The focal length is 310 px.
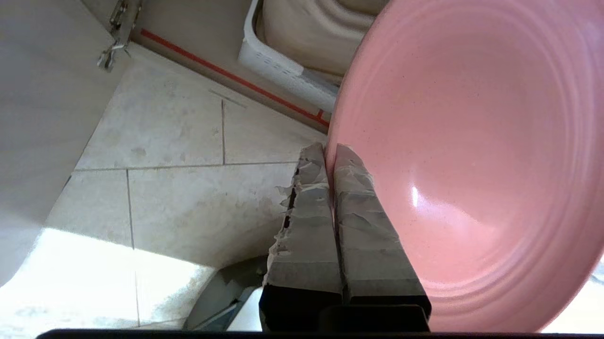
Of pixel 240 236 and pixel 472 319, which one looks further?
pixel 240 236

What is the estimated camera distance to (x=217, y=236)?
671 millimetres

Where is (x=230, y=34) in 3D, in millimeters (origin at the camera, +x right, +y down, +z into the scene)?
(-129, -249, 541)

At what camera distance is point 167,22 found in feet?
1.690

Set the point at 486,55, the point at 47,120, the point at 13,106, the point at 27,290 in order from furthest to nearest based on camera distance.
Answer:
the point at 27,290 > the point at 47,120 > the point at 13,106 > the point at 486,55

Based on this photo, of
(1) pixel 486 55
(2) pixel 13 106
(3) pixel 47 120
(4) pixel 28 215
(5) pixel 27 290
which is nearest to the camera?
(1) pixel 486 55

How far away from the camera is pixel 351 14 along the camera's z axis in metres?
0.285

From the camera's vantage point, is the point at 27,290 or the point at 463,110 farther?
the point at 27,290

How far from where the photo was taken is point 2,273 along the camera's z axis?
0.445m

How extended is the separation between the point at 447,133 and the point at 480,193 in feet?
0.145

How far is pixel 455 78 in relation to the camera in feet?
0.532

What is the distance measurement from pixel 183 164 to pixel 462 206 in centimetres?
56.1

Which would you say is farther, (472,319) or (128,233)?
(128,233)

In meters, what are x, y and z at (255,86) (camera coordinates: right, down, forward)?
(-0.086, -0.160, 0.561)

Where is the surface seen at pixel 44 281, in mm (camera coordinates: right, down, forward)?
(-483, 200, 566)

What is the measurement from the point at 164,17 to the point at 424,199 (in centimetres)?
53.4

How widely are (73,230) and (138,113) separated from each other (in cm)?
25.1

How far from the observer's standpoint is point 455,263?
181mm

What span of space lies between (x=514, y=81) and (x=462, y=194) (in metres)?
0.069

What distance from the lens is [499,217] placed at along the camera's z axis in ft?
0.611

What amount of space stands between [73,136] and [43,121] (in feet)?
0.431

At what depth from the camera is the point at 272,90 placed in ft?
1.858

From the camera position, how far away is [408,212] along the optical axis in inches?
6.63
